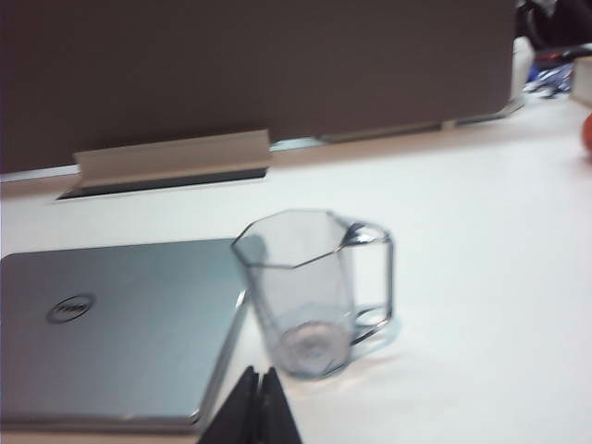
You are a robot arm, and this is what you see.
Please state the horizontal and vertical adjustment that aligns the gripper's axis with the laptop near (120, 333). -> 14.3 cm to the left, 17.9 cm down
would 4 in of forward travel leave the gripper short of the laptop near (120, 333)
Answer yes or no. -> Yes
